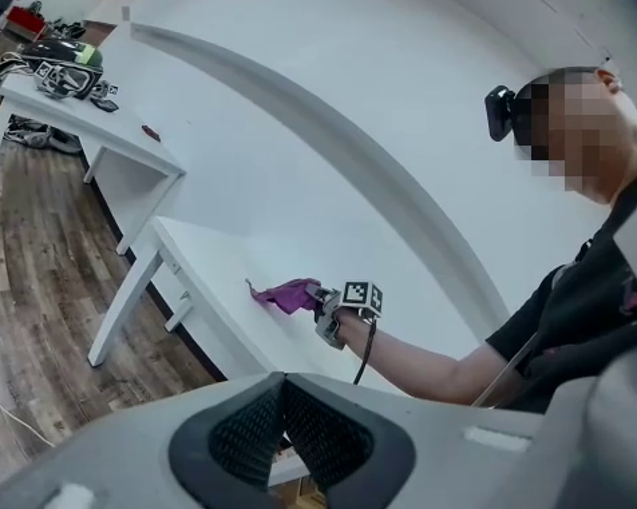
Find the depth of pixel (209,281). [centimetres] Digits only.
40.1
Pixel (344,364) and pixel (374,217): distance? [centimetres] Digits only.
65.1
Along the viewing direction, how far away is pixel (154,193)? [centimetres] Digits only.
94.4
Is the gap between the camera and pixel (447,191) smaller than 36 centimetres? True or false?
False
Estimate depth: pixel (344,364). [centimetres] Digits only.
74.4
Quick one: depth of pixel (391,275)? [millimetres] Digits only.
927
